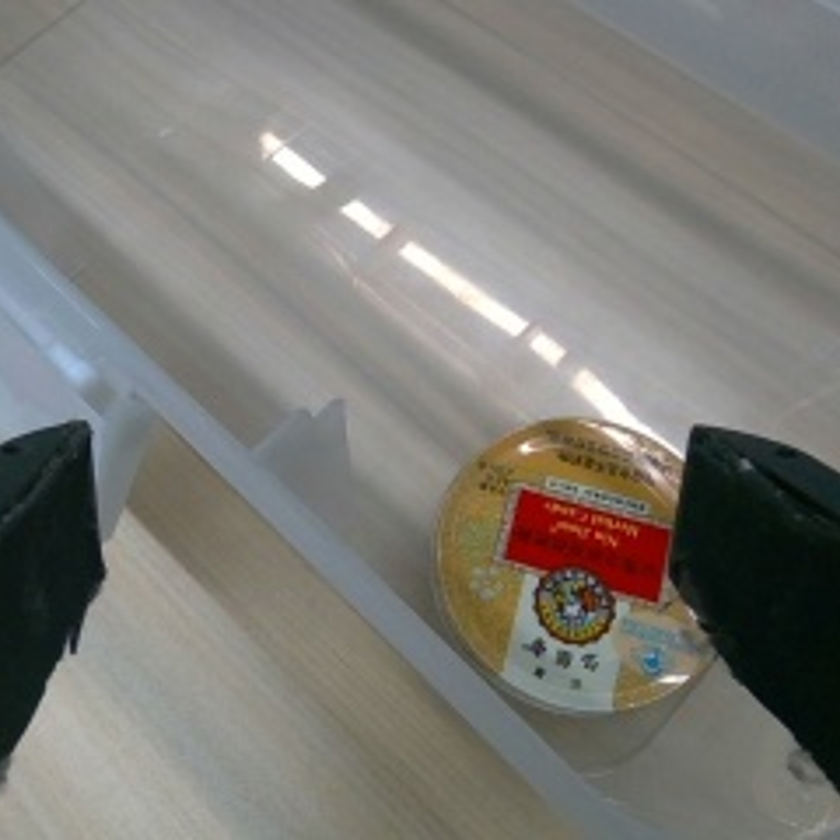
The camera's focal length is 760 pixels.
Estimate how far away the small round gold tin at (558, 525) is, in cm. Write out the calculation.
Real size ≈ 6.7 cm
Edge pixels: (542, 421), (589, 711)
Apparent size = sqrt((589 - 542)^2 + (711 - 421)^2) = 294 px
Distance = focal length * real size / apparent size = 760 * 6.7 / 294 = 17.3 cm
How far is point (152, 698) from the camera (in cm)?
20.0
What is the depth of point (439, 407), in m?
0.222
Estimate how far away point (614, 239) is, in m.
0.237
